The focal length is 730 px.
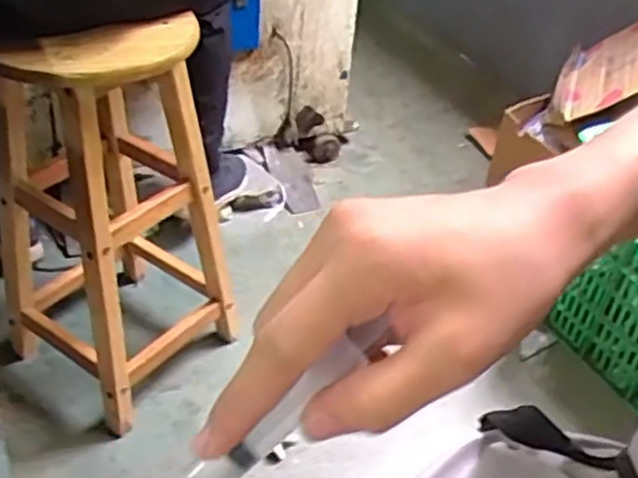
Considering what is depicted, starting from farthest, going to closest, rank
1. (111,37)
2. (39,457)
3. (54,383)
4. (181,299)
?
(181,299) > (54,383) > (39,457) > (111,37)

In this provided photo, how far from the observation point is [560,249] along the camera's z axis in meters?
0.279

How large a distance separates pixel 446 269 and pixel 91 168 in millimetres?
771

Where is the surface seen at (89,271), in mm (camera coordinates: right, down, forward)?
(-319, 46, 1010)

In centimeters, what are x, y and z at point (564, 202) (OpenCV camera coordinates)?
(9.7, -1.4, 29.3)

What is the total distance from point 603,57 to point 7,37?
1.190 meters

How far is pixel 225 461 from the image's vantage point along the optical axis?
0.848ft

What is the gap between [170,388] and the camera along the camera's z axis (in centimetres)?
125.2

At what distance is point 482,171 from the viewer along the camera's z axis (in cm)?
178.3

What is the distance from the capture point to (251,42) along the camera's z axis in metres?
1.577

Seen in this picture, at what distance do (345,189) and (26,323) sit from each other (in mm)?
884

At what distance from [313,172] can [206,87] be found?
1.302ft

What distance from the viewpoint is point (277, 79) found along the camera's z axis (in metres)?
1.690

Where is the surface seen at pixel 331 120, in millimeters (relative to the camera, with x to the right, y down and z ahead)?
(30, -301, 1882)

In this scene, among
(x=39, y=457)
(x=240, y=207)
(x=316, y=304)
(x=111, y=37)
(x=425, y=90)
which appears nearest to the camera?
(x=316, y=304)

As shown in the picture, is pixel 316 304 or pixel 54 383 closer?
pixel 316 304

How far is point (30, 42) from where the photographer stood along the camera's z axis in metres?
0.882

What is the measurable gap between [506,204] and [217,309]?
103.8cm

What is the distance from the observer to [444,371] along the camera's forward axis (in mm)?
251

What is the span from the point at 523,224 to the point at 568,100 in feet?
4.524

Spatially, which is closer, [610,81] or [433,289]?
[433,289]

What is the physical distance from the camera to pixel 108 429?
1.168m

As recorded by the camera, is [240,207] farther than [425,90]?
No
